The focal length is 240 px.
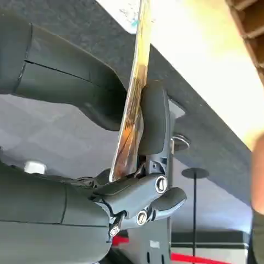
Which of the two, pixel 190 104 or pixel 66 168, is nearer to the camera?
pixel 190 104

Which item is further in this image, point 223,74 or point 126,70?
point 126,70

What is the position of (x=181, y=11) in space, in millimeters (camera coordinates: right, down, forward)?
(53, -129, 253)

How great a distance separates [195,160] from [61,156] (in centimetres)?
123.7

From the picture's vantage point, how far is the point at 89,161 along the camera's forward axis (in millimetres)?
2305

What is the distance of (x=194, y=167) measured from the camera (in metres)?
2.195

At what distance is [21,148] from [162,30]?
7.191ft

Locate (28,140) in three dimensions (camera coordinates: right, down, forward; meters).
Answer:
(-0.891, 0.078, 2.057)

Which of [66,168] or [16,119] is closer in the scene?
[16,119]

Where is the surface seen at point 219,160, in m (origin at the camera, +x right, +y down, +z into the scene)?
(0.754, 0.244, 2.028)

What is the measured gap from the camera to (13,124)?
1859 millimetres

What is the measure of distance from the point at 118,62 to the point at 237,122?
975 mm

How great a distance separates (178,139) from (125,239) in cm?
87.2

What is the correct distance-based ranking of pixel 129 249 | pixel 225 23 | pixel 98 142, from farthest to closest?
1. pixel 98 142
2. pixel 129 249
3. pixel 225 23

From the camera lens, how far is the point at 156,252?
111.1cm

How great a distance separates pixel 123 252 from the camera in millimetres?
1123

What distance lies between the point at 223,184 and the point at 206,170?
0.378 metres

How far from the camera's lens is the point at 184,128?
1.672m

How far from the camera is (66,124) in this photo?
5.918 ft

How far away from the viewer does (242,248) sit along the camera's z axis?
12.787ft

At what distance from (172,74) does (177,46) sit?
101.2cm

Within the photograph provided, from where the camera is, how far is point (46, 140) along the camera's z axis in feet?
6.673

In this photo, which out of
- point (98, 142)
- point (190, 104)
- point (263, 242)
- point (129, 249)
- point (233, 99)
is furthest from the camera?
point (98, 142)
